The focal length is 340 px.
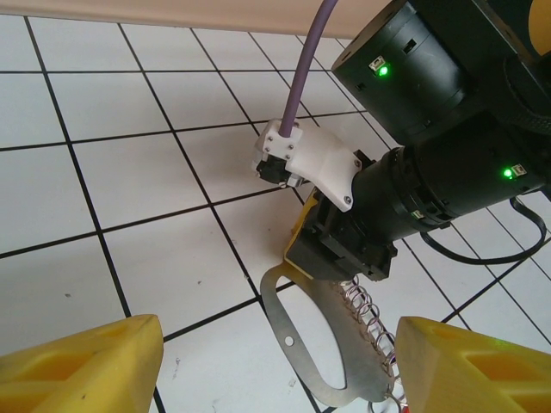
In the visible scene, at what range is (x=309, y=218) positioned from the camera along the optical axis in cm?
25.5

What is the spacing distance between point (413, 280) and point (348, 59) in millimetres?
275

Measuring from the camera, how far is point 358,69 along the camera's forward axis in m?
0.17

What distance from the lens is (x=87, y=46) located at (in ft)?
1.29

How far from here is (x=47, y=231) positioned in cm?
26.0

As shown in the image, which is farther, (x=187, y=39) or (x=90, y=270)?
(x=187, y=39)

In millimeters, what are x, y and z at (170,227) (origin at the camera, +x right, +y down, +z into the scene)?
(-91, 17, 299)

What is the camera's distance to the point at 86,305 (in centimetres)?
24.0

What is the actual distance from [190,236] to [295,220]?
0.11m

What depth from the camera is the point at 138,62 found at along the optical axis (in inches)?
16.16

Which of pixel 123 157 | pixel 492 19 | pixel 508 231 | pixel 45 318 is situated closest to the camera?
pixel 492 19

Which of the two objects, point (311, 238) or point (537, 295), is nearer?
point (311, 238)

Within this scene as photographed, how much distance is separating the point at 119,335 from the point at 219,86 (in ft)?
1.34

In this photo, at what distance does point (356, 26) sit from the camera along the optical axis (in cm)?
72.6

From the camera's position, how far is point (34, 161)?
288 mm

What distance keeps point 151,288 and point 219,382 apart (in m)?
0.09

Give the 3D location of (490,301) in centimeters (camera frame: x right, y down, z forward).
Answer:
(25.0, 10.8, 39.0)

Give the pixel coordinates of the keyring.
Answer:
(360, 303)
